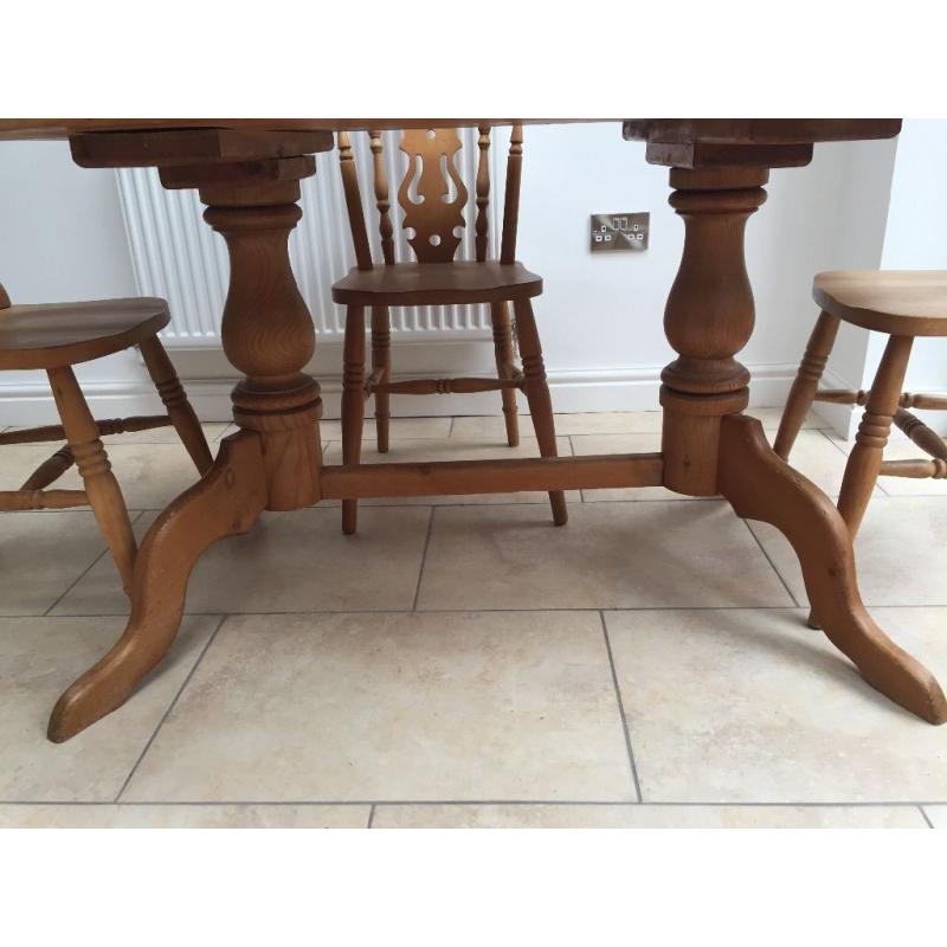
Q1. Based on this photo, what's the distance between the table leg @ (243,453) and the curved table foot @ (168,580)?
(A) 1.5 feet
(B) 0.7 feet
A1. (B)

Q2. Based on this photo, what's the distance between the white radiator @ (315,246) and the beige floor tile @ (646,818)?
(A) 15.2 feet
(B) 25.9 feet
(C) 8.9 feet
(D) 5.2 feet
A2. (D)

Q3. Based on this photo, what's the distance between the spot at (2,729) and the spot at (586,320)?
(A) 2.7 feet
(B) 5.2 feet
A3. (B)

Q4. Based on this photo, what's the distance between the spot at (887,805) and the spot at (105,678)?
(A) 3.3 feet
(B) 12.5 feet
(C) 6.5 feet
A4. (A)

